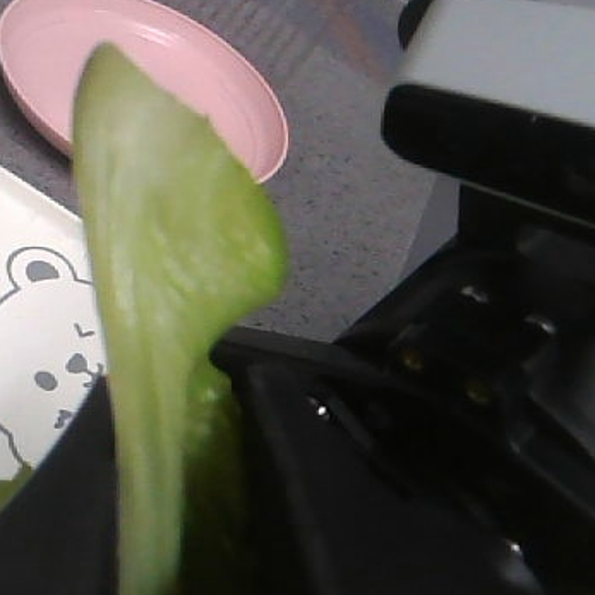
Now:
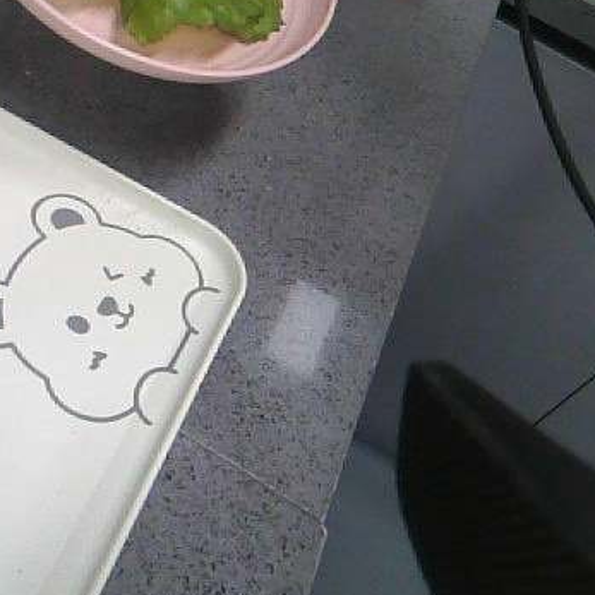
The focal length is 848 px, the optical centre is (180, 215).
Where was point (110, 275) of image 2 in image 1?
[81, 332]
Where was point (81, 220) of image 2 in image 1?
[56, 274]
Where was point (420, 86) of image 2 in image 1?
[392, 166]
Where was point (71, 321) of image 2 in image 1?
[39, 377]
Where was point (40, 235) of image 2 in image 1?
[14, 287]
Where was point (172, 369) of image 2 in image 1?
hidden
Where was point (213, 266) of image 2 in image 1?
hidden
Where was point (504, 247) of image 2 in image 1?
hidden
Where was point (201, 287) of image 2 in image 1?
hidden
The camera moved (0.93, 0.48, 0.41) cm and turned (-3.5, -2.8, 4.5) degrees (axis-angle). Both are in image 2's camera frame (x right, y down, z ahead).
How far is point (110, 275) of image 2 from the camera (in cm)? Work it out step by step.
In image 1: (81, 332)
Lens distortion: small
Without the rotation = (81, 332) rotated by (3.5, 2.8, -4.5) degrees = (131, 285)
Parallax in x = 131 − 110 = 21 px
Pixels from centre = 131 − 180 = -49 px
Depth = (focal length × move right − pixels from centre × move ahead) ÷ parallax = (848 × 0.93 − (-49) × 0.41) ÷ 21 = (788.64 − (-20.09)) ÷ 21 = 808.73 ÷ 21 = 38.5 cm
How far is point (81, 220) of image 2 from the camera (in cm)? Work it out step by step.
In image 1: (56, 274)
Lens distortion: small
Without the rotation = (56, 274) rotated by (3.5, 2.8, -4.5) degrees = (101, 230)
Parallax in x = 101 − 81 = 20 px
Pixels from centre = 101 − 180 = -79 px
Depth = (focal length × move right − pixels from centre × move ahead) ÷ parallax = (848 × 0.93 − (-79) × 0.41) ÷ 20 = (788.64 − (-32.39)) ÷ 20 = 821.03 ÷ 20 = 41.1 cm
